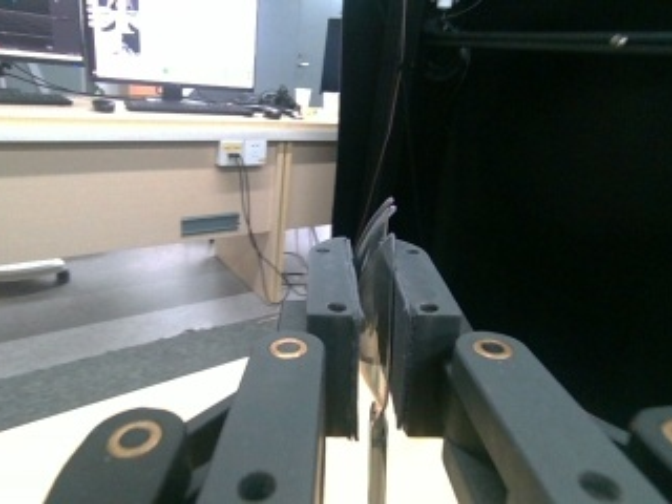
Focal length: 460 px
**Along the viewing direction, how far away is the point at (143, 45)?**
156cm

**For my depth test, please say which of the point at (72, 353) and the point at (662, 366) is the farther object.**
the point at (72, 353)

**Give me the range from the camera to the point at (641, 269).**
111cm

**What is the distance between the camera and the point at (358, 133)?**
148cm

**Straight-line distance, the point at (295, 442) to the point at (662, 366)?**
133cm

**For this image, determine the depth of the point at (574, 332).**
126cm

